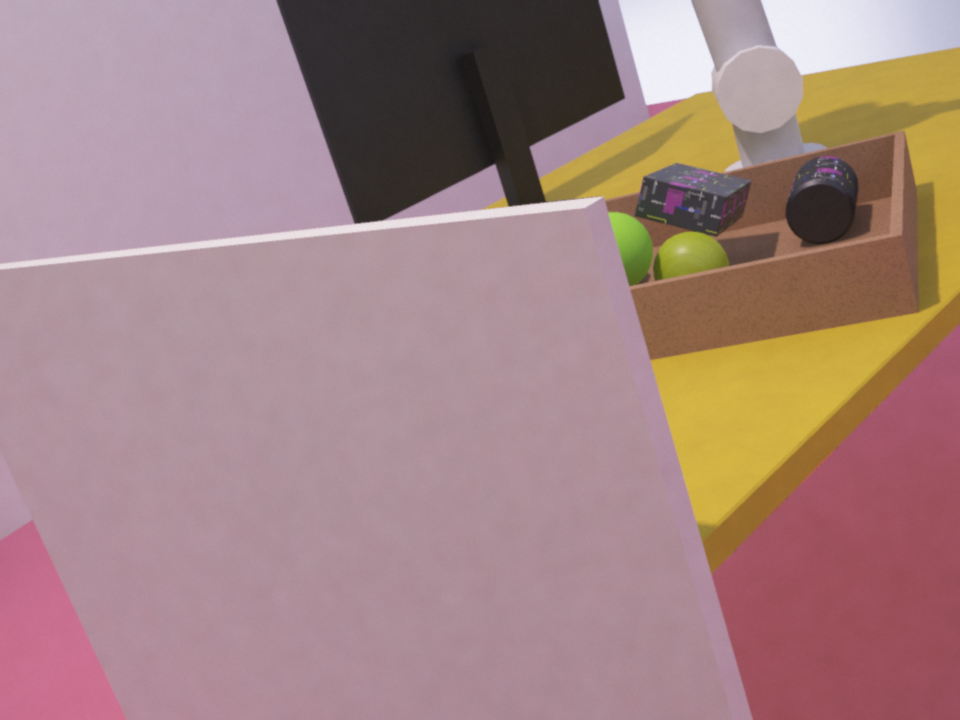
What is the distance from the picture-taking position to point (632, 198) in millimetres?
1580

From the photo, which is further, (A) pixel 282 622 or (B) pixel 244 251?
(A) pixel 282 622

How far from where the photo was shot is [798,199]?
4.526ft

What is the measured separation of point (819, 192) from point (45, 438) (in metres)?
0.926

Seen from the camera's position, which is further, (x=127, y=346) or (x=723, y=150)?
(x=723, y=150)

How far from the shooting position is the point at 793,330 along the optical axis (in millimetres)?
1177

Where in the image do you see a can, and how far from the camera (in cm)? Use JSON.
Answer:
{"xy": [822, 200], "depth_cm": 137.2}

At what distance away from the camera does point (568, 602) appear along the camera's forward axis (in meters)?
0.951

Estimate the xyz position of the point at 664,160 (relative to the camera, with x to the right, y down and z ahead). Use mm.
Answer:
(305, -330, 2083)

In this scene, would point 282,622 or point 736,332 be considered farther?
point 282,622

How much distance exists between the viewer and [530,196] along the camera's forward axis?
1.879 metres

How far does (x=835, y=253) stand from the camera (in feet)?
3.729

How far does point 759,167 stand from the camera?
1.517 meters

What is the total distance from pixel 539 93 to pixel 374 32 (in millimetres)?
326

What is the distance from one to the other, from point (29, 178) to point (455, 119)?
2197 mm

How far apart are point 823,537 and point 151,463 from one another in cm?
127.1

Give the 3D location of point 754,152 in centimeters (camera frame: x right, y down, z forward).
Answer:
(36.3, -27.4, 166.3)

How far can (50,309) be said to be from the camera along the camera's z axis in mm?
1318

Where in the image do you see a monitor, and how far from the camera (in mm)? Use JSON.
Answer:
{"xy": [447, 90], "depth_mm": 1797}
